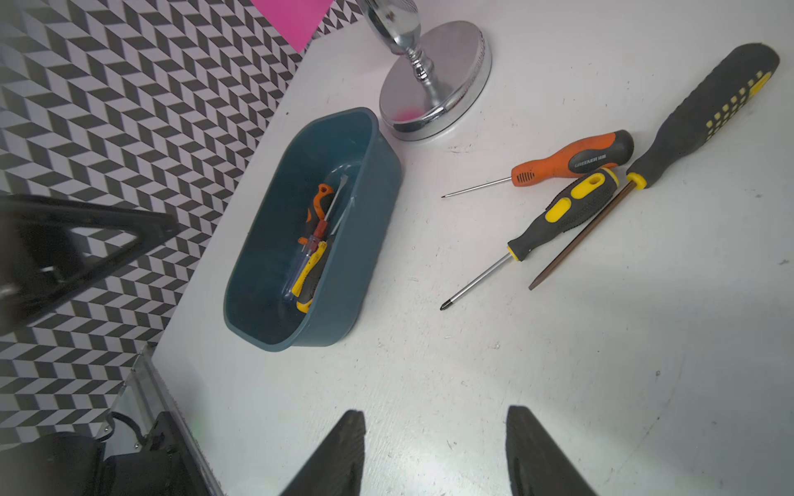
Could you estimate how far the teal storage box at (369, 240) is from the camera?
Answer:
approx. 10.8 inches
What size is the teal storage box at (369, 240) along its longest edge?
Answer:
approx. 9.2 inches
